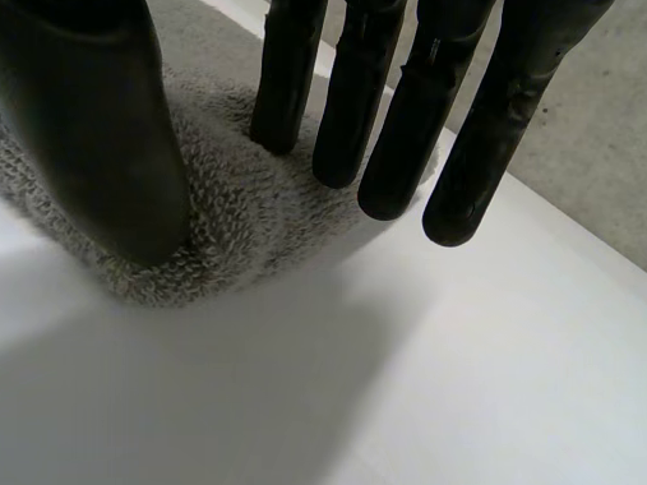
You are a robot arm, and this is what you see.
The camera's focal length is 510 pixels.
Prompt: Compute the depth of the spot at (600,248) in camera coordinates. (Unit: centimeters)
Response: 55.3 cm.

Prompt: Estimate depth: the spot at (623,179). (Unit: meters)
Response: 0.563 m.

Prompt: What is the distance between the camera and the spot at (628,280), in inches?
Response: 20.3 in.

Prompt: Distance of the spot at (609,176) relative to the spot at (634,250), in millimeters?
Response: 88 mm.

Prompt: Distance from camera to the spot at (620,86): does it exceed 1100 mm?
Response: No.

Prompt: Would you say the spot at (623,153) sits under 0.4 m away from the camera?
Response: No.

